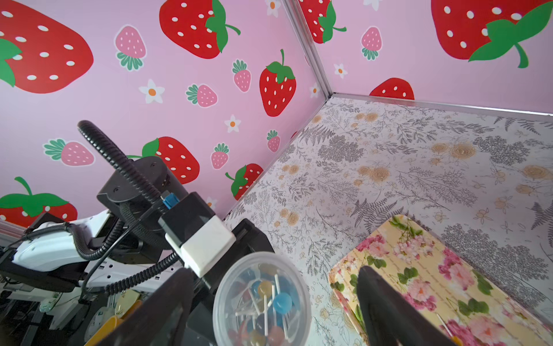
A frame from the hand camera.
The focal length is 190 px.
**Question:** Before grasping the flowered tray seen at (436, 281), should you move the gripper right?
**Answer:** yes

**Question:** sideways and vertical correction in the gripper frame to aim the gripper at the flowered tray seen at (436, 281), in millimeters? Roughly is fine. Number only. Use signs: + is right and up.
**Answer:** 285, -228

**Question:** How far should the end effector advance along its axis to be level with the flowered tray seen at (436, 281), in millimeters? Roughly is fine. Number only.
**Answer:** 161

